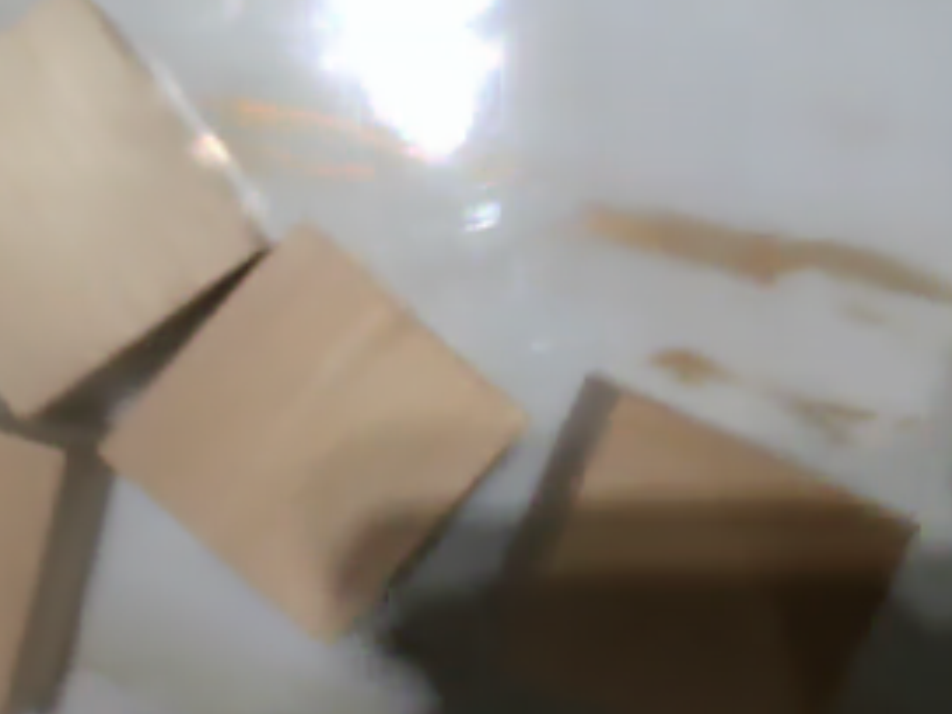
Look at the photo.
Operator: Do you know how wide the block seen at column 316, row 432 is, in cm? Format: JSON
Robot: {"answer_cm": 4.8}
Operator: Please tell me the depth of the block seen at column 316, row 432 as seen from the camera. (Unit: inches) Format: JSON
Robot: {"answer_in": 9.7}
